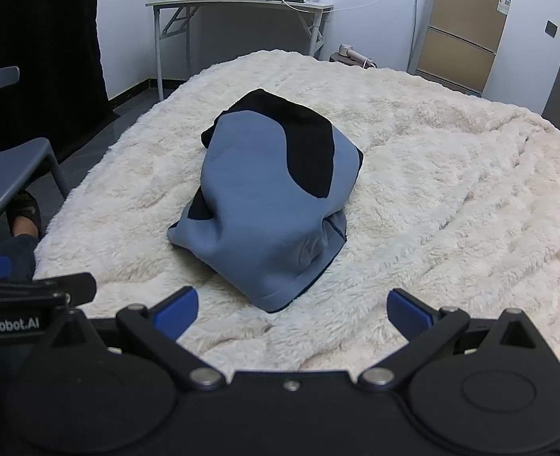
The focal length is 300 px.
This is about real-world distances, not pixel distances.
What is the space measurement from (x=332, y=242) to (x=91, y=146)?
5.413 feet

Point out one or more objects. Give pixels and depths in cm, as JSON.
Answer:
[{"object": "fluffy cream blanket", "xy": [465, 207], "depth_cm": 43.0}, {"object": "folding table", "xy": [243, 2], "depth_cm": 109.4}, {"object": "tan cabinet", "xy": [461, 36], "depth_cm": 95.4}]

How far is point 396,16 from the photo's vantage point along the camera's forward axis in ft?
4.162

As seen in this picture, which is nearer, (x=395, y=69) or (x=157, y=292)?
(x=157, y=292)

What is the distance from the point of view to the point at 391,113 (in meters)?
0.609

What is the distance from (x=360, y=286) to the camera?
0.319 metres

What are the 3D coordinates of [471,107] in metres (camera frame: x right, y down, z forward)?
(0.564, -0.355, 0.687)

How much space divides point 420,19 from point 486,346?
1.843 m

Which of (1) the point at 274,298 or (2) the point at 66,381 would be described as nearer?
(2) the point at 66,381

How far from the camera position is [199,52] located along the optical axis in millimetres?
1724

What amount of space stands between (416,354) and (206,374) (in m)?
0.050

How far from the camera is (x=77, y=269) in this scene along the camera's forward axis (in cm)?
30.2

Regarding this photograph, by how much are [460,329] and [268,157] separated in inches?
13.19

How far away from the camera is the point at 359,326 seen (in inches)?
11.75

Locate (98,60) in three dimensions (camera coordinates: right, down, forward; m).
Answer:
(-1.118, -0.995, 1.329)

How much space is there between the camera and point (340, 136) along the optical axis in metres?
0.404

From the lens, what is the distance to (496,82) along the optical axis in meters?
1.301

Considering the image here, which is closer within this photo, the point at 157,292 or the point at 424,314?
the point at 424,314
